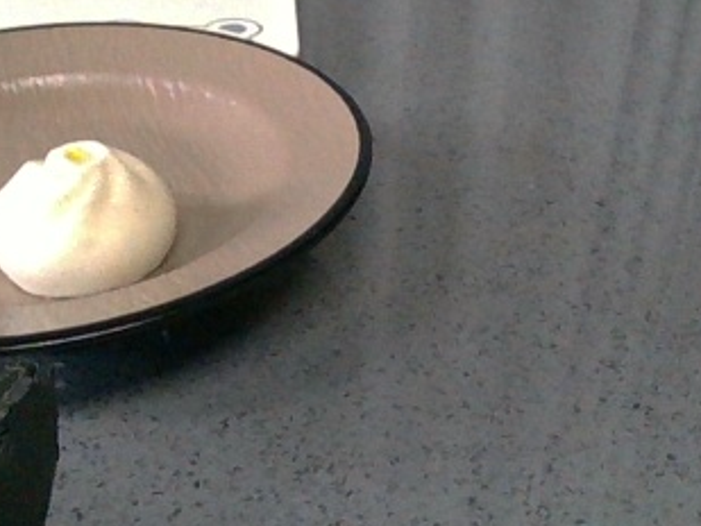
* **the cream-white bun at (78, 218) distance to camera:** 257 mm
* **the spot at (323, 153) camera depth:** 311 mm
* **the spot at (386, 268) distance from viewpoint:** 333 mm
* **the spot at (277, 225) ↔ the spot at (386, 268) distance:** 73 mm
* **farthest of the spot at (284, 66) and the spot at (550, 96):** The spot at (550, 96)
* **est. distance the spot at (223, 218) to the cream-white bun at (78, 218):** 60 mm
